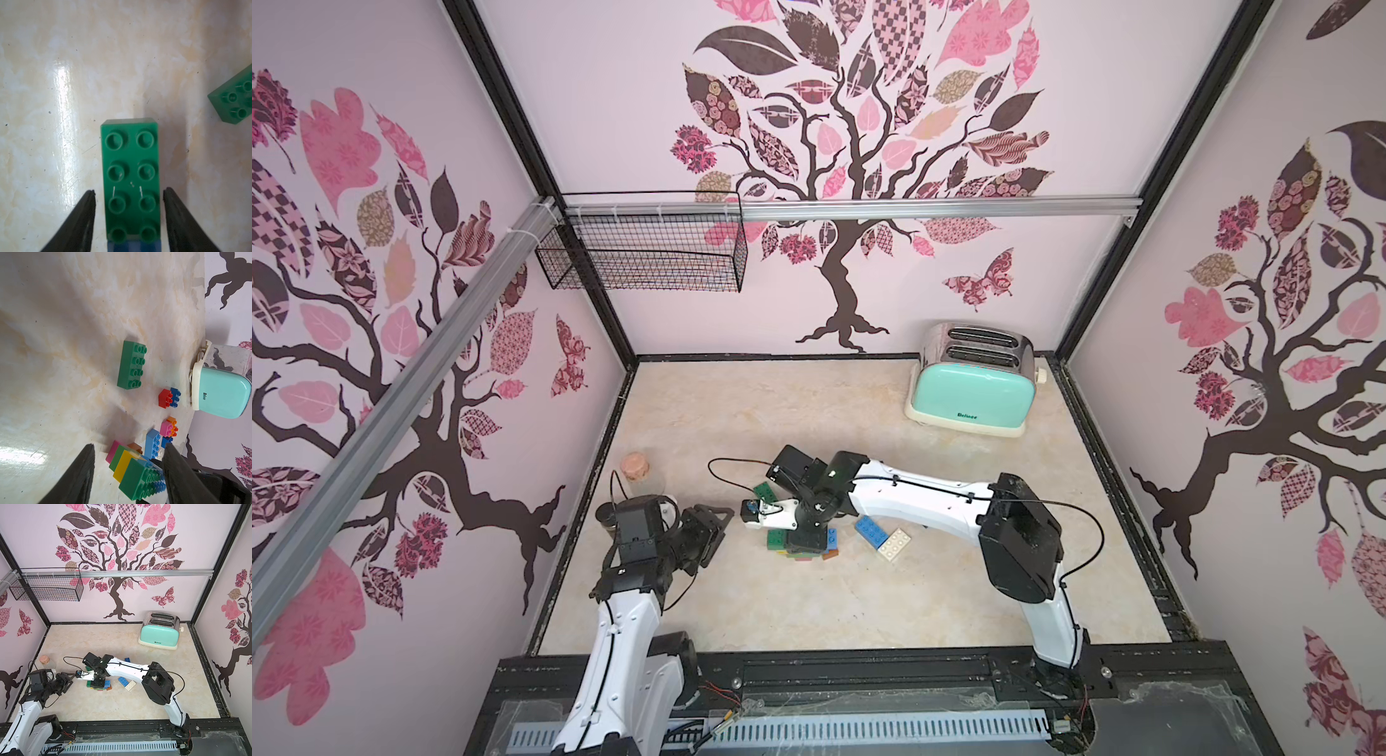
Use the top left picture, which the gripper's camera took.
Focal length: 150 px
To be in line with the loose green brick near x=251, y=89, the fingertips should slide 10.7 centimeters to the right.
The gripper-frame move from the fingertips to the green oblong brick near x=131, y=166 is 0.0 centimeters to the right, 2.4 centimeters up and 0.2 centimeters forward.
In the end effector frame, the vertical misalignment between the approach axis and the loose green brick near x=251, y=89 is 4.5 centimeters up.
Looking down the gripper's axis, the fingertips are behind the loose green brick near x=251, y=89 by 6.8 centimeters.
